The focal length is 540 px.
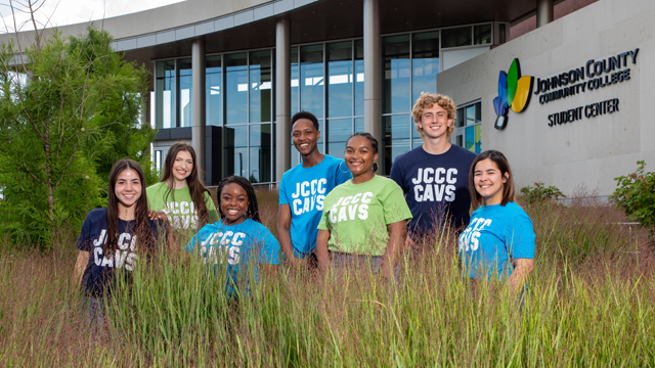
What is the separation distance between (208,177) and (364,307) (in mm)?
24557

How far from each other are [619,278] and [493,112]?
15.8m

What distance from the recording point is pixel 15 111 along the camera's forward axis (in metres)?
5.48

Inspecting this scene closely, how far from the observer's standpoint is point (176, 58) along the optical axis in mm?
26688

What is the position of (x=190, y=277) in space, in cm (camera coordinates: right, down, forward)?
(-75, 52, 296)

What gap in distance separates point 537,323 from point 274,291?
1340 mm

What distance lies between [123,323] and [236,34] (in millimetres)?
20891

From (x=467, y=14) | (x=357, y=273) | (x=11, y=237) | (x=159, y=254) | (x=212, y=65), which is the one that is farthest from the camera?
(x=212, y=65)

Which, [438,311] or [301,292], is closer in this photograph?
[438,311]

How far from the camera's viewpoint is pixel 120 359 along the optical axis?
233 cm

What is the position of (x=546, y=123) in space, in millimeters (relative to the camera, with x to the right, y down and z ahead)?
(6150, -1714, 15094)

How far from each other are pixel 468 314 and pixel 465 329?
8 cm

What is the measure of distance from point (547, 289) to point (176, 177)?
3.02 meters

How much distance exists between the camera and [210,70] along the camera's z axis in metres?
26.3

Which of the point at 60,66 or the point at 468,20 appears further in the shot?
the point at 468,20

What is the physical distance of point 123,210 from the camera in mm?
3578

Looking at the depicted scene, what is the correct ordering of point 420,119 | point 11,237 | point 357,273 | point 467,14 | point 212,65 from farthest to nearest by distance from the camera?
point 212,65
point 467,14
point 11,237
point 420,119
point 357,273

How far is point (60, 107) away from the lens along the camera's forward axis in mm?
5742

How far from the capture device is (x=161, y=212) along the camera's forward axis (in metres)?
3.61

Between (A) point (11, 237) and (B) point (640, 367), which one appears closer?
(B) point (640, 367)

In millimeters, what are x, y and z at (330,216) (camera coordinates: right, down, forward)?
(16, 199, 3318)

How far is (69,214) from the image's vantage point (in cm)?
566

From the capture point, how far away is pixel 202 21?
72.4ft
